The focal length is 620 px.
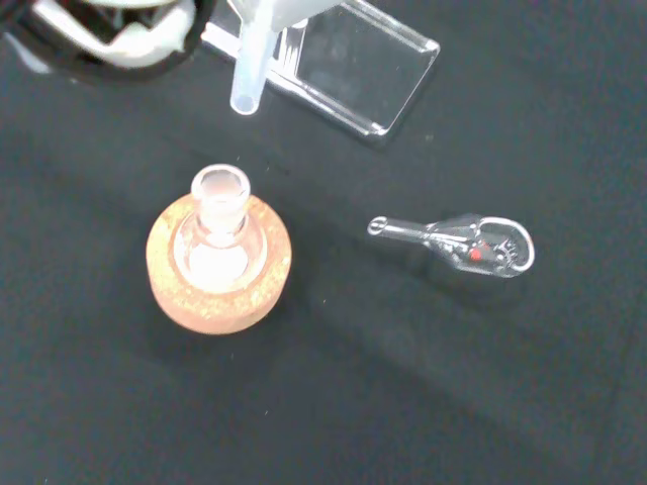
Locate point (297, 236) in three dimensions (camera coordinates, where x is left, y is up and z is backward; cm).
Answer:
(1.8, 0.4, -38.7)

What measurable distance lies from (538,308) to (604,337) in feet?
0.151

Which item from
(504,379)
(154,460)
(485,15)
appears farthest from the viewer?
(485,15)

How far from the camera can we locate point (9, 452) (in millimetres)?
311

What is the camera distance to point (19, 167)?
37.1cm

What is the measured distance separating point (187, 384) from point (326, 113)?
0.671 feet

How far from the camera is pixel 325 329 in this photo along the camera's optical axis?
36.7cm

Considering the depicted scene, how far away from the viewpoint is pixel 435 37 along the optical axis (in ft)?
1.560

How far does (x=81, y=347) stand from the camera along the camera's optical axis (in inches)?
13.28

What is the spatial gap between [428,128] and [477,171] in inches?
1.82

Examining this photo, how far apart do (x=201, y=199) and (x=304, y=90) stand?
0.586 ft

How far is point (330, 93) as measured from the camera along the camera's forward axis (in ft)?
1.429

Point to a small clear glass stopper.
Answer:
(465,244)

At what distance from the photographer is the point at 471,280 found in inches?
15.67

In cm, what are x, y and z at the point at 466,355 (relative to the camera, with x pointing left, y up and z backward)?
(-8.5, -6.8, -37.8)

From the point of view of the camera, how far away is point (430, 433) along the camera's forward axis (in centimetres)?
35.5

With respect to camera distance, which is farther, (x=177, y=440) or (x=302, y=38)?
(x=302, y=38)

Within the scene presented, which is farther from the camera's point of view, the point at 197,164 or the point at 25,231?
the point at 197,164
